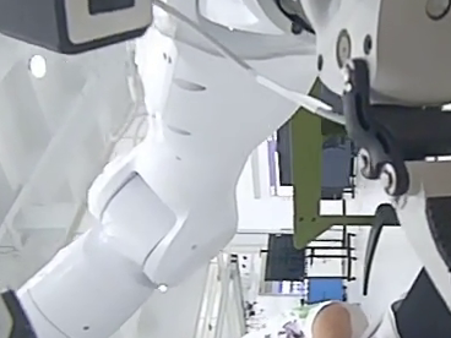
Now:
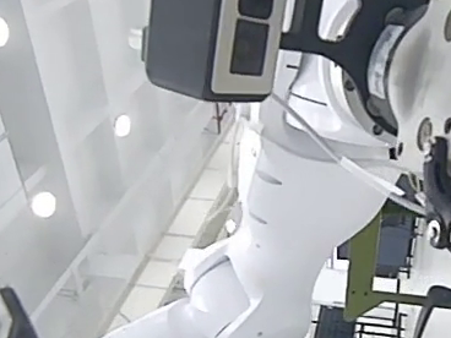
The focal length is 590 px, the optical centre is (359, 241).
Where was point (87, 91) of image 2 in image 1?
out of view
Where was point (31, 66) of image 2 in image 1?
out of view
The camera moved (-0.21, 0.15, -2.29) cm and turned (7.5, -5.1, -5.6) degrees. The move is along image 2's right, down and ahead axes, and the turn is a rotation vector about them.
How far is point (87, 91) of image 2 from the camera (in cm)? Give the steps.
Same point in image 1: out of view, so can't triangulate
Estimated depth ≈ 540.9 cm
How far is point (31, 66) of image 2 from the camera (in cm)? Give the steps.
Same point in image 1: out of view, so can't triangulate
Estimated depth ≈ 477.2 cm
